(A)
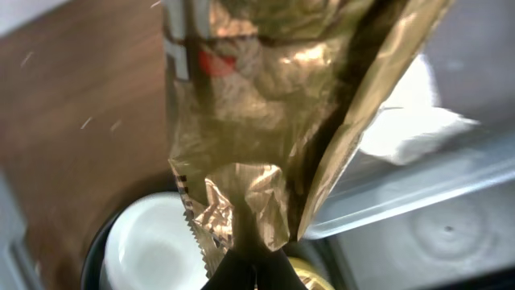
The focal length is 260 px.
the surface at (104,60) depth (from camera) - 34.0 centimetres
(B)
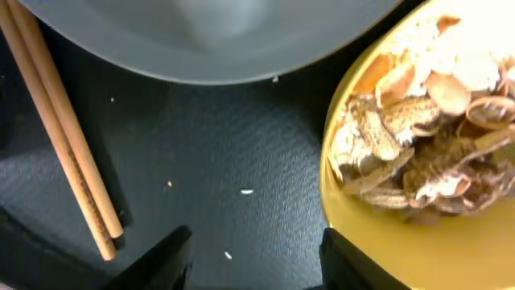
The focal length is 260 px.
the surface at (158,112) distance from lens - 13.2 centimetres
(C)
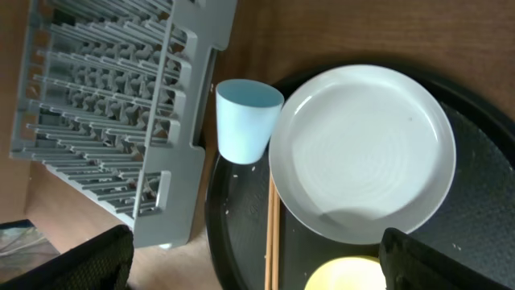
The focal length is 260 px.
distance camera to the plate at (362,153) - 28.4 centimetres
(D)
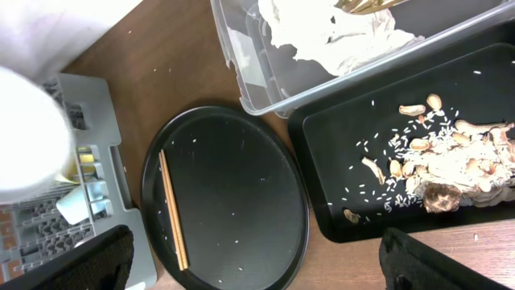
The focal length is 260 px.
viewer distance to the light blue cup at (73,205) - 51.6 centimetres
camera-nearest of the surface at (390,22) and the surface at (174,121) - the surface at (390,22)
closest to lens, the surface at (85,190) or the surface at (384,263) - the surface at (384,263)
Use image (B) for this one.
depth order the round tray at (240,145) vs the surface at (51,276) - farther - the surface at (51,276)
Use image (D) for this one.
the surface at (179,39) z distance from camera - 50.5 centimetres
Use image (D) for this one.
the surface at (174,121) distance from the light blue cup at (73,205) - 26.9 centimetres
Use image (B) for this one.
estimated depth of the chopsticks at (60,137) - 13.4 centimetres
